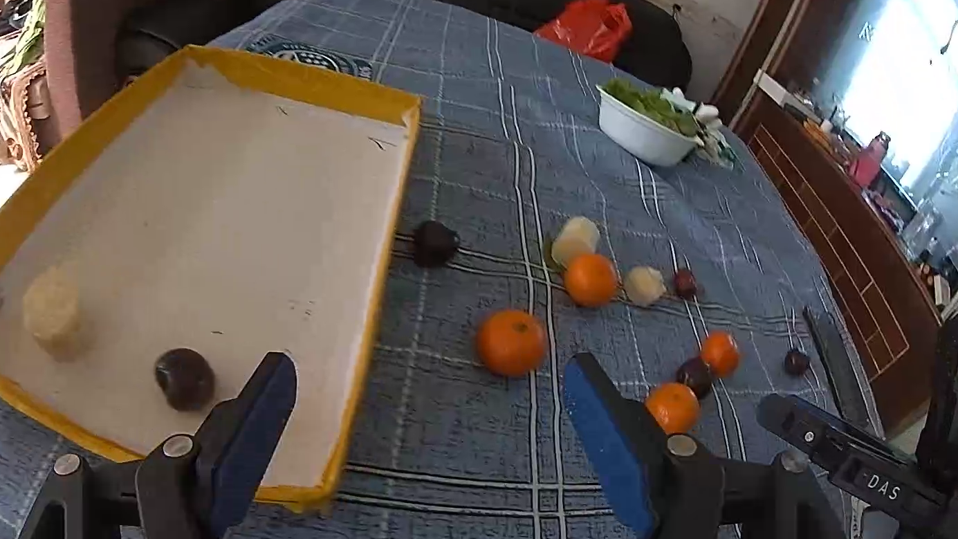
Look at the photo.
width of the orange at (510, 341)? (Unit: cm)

About 4 centimeters.

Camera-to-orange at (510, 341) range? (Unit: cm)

About 22 centimeters.

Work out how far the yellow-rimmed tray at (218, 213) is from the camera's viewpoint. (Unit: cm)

About 25 centimeters.

